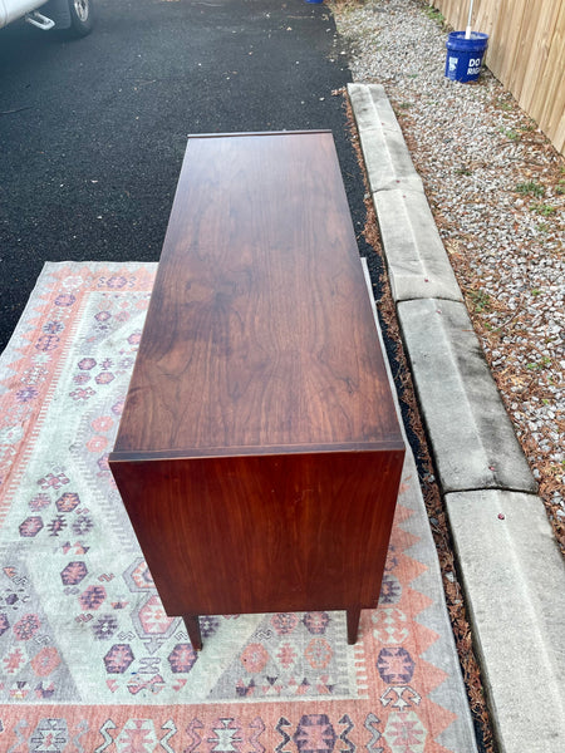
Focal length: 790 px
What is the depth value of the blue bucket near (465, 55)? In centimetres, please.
Approx. 490.5 cm.

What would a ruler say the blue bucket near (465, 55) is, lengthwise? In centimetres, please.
Approx. 32.0 cm.

